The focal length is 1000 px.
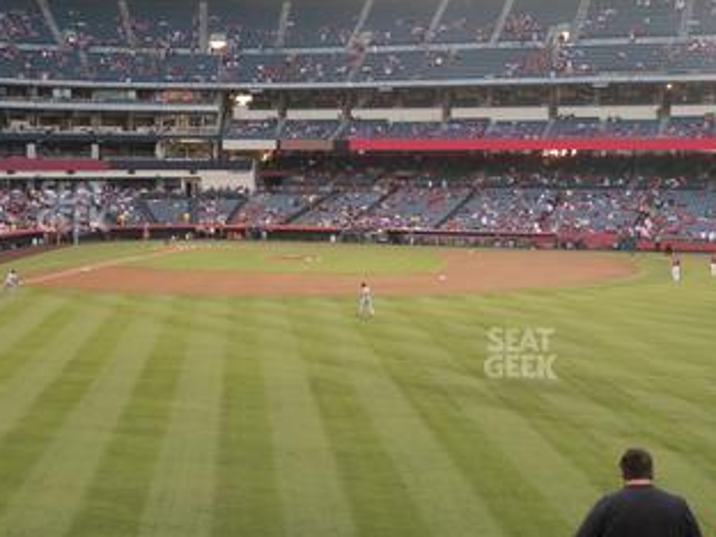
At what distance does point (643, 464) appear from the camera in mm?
8065

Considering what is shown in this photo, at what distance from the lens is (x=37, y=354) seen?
29205mm

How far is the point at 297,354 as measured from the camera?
30043 millimetres

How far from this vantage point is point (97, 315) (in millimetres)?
37526

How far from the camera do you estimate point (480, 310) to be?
40.3 meters

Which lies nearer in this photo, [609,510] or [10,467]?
[609,510]

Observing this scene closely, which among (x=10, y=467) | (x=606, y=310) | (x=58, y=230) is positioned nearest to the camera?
(x=10, y=467)

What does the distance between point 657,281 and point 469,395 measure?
2951cm

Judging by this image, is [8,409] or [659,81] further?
[659,81]

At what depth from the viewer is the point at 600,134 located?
8051 cm

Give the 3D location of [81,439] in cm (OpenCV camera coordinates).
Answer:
(-565, 349, 2013)

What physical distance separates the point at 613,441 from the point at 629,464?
42.5 feet

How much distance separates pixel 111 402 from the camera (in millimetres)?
23310

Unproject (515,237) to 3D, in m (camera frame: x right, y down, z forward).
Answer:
(11.56, -2.30, 74.58)

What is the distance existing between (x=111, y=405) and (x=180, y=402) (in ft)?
5.25

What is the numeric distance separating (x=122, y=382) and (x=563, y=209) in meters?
57.1

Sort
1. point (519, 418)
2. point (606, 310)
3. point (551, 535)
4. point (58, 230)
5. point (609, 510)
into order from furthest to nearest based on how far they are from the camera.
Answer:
point (58, 230), point (606, 310), point (519, 418), point (551, 535), point (609, 510)

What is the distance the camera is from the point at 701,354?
30.5m

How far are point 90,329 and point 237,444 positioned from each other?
51.5 feet

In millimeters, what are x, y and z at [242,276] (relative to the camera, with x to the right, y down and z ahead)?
(-6153, 427, 52498)

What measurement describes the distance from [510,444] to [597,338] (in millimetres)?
14134

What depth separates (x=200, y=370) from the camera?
89.8 feet

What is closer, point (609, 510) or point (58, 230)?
point (609, 510)
